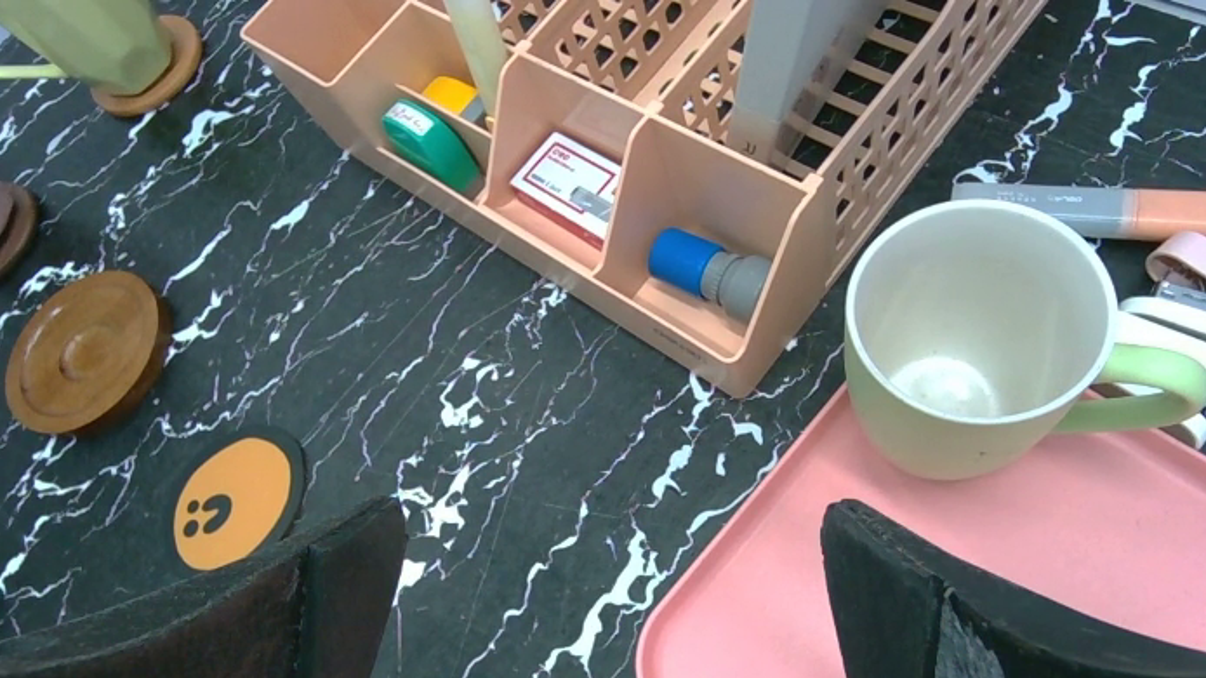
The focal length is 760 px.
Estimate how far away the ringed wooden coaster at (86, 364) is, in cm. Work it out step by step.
True size ≈ 11.0 cm
Edges: (21, 423), (154, 290)
Size in pixels = √((154 - 21)² + (423 - 290)²) = 188 px
Distance = focal length · true size / size in pixels = 760 · 11.0 / 188 = 44.5 cm
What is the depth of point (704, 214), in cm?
35.6
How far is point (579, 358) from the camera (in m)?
0.388
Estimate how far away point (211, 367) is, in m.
0.442
